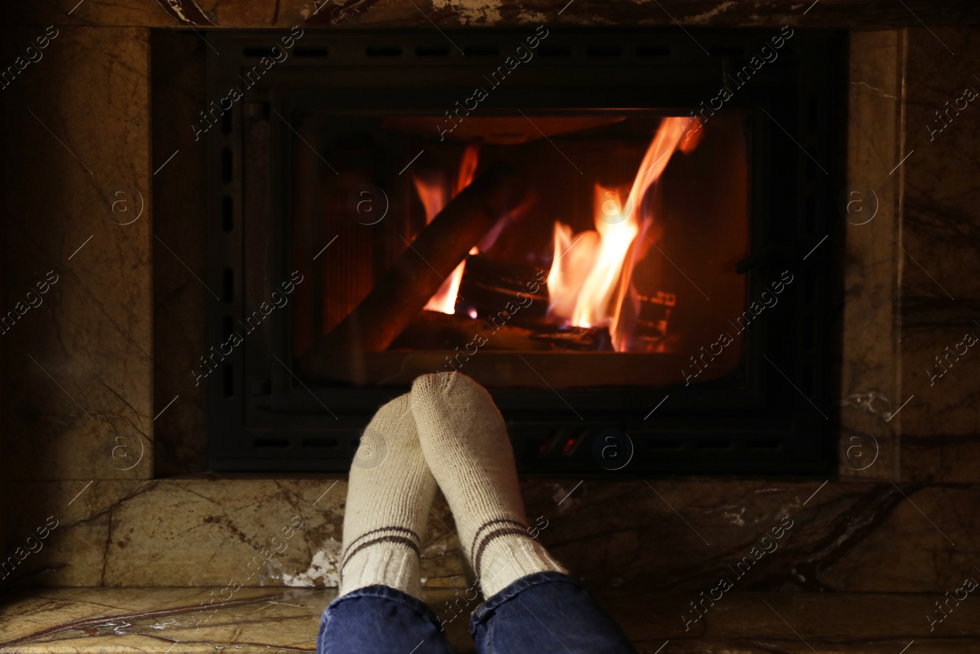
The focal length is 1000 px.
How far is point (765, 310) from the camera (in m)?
1.167
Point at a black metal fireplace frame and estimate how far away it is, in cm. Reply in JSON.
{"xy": [569, 65], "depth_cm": 114.9}
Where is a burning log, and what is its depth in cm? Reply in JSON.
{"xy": [421, 268], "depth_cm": 119.6}
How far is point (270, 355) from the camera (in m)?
1.174
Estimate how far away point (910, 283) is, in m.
1.110
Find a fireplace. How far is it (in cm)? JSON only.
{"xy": [528, 242], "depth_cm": 120.0}
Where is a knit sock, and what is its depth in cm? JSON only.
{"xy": [476, 479], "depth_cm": 108.7}
